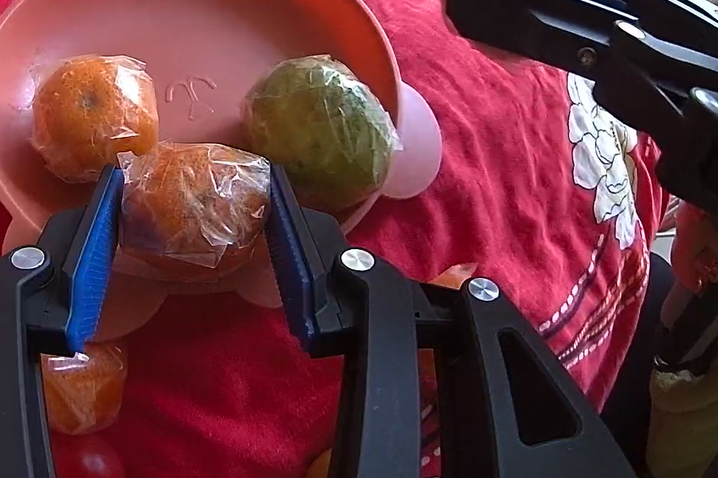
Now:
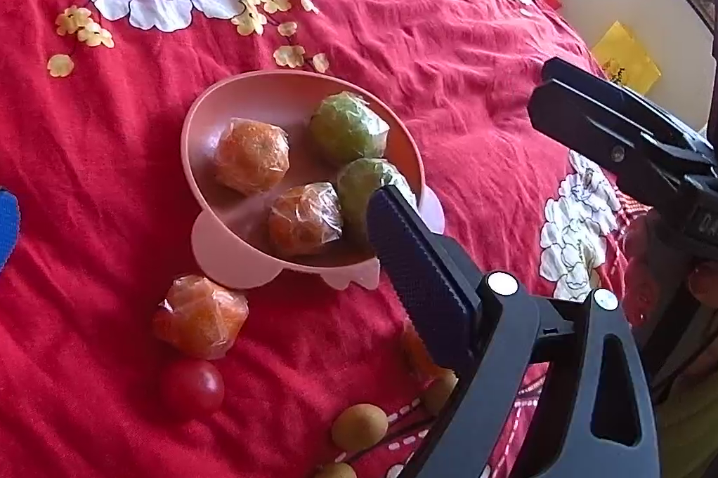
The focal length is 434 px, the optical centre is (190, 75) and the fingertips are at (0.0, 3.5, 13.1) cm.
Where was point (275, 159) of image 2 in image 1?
[119, 118]
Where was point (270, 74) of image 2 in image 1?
out of view
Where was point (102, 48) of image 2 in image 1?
out of view
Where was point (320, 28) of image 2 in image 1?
out of view
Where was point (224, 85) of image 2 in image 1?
out of view
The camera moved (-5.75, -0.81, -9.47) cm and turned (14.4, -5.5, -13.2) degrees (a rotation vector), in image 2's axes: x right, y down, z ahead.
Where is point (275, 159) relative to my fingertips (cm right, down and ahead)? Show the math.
Same point in image 1: (119, 118)
Lens distortion: small
With the camera's turn undone = (119, 118) rotated by (-14.4, 5.5, 13.2) degrees = (137, 217)
Parallax in x = 137 − 275 = -138 px
Pixels from centre = 137 − 190 = -53 px
Depth = (focal length × move right − pixels from centre × move ahead) / parallax = (434 × (-5.75) − (-53) × (-9.47)) / (-138) = (-2495.5 − 501.91) / (-138) = -2997.41 / (-138) = 21.7 cm
Right of the camera ≈ 4.4 cm
Down from the camera ≈ 4.3 cm
From the fingertips = (right, down, depth) − fingertips = (4.4, 4.3, 21.7) − (0.0, 3.5, 13.1) = (4.4, 0.8, 8.6) cm
Would the fingertips close on that exact spot? no
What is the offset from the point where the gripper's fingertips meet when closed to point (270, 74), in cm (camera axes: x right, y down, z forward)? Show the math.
Same point in image 1: out of view, so can't triangulate
Depth ≈ 27.5 cm
Right of the camera = (x − centre x) × depth / focal length = (270 − 190) × 27.5 / 434 = 5.1 cm
Down from the camera = (y − centre y) × depth / focal length = (74 − 75) × 27.5 / 434 = -0.1 cm
From the fingertips = (right, down, depth) − fingertips = (5.1, -0.1, 27.5) − (0.0, 3.5, 13.1) = (5.1, -3.6, 14.4) cm
Would the fingertips close on that exact spot? no
